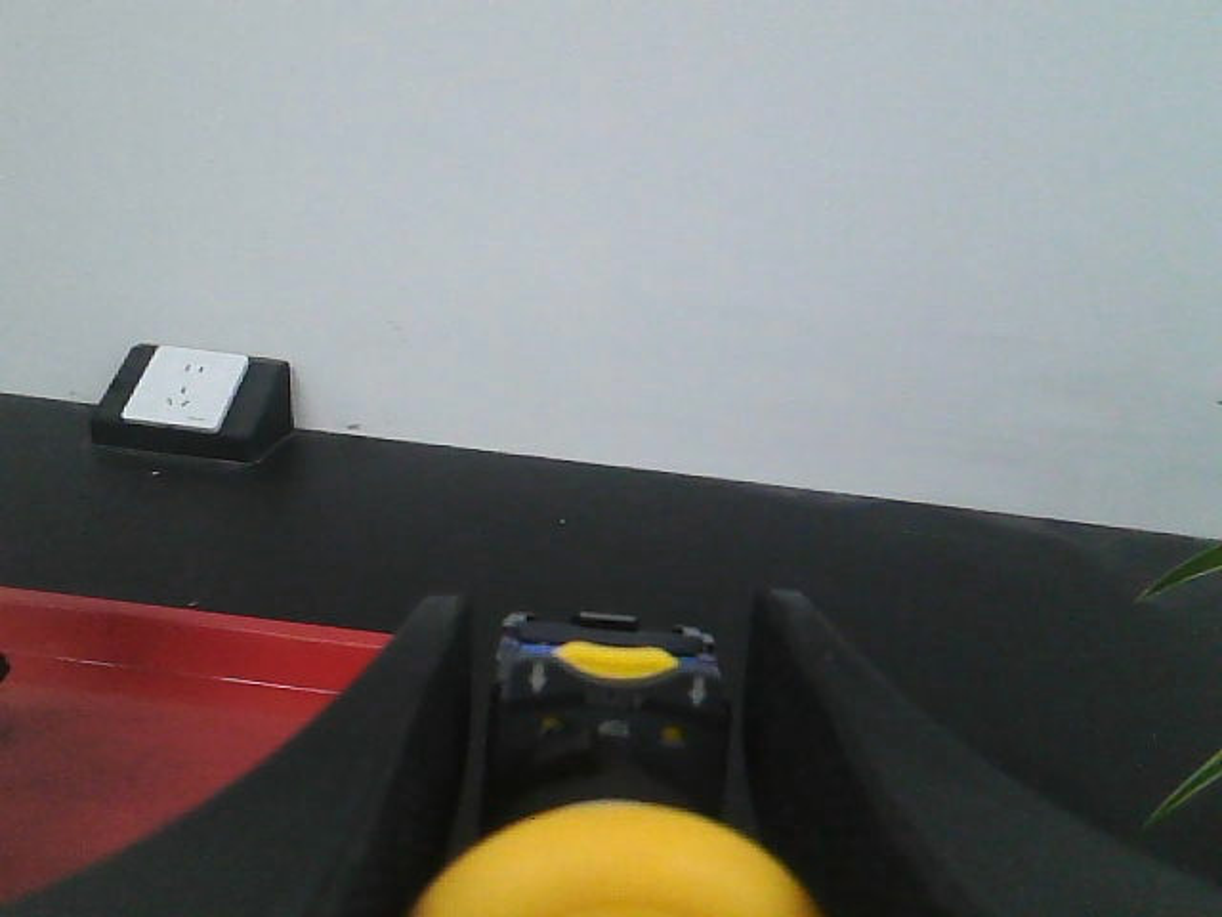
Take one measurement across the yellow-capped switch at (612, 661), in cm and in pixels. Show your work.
Actual size ≈ 1.4 cm
Edges: (556, 656), (676, 667)
Size in pixels = √((676 - 556)² + (667 - 656)²) = 121 px
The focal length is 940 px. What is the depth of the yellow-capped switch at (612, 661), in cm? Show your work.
Depth = focal length × actual size / size in pixels = 940 × 1.4 / 121 = 10.9 cm
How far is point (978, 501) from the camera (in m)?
0.888
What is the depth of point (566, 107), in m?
0.780
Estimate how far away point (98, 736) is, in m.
0.506
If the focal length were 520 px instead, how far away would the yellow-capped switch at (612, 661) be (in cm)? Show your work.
Depth = focal length × actual size / size in pixels = 520 × 1.4 / 121 = 6.0 cm
